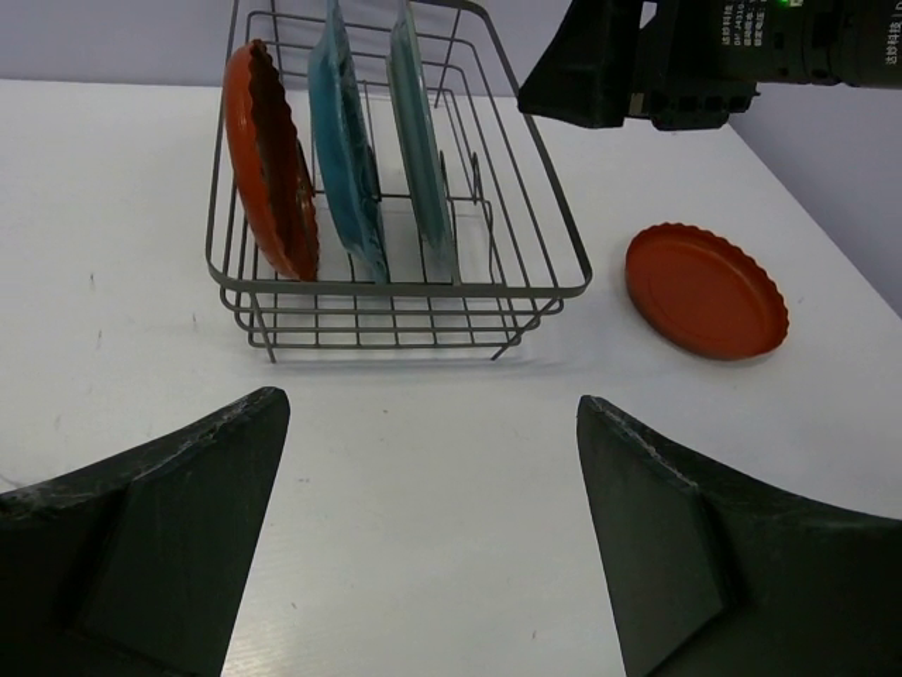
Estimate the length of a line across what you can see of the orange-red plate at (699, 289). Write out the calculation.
True size ≈ 17.2 cm
Opposite edges: (631, 245), (780, 345)
Size in pixels = √((780 - 631)² + (345 - 245)²) = 179 px
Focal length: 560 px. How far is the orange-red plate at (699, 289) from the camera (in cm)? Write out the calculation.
Depth = focal length · true size / size in pixels = 560 · 17.2 / 179 = 53.8 cm
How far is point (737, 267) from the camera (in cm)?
59.2
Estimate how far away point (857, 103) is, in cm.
67.4
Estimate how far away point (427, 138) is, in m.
0.312
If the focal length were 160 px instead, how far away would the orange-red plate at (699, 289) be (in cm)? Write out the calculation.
Depth = focal length · true size / size in pixels = 160 · 17.2 / 179 = 15.4 cm
